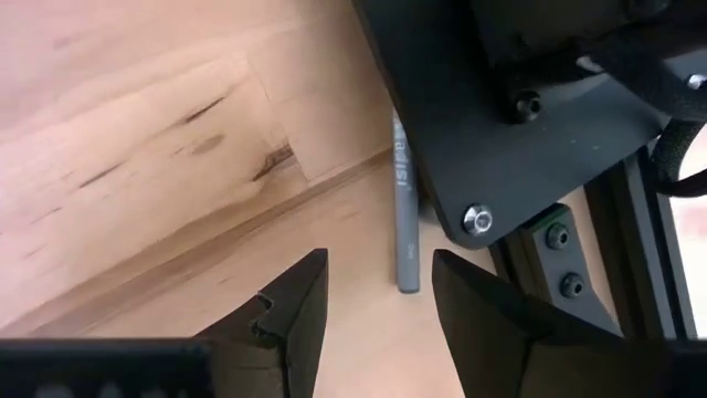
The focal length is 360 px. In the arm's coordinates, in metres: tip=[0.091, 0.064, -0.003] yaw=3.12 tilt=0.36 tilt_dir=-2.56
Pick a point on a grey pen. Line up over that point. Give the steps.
Grey pen: at (403, 221)
Where the gripper would land: (370, 250)
Offset right in the picture: about 0.011 m
Offset up in the picture: about 0.010 m
Picture right, in the arm's axes = (cos(yaw), sin(yaw)) = (cos(3.12), sin(3.12)) = (-1.000, 0.022)
Picture up, in the arm's axes = (-sin(yaw), cos(yaw)) = (-0.022, -1.000)
Move = offset right * picture right + offset up * picture up = 0.011 * (-1.000, 0.022) + 0.010 * (-0.022, -1.000) = (-0.011, -0.010) m
Goal = tip + move = (0.091, 0.064) + (-0.011, -0.010) = (0.080, 0.054) m
Distance to move = sqrt((-0.011)^2 + (-0.010)^2) = 0.015 m
Lined up to begin with (within 0.02 m)? 0.015 < 0.02, so yes
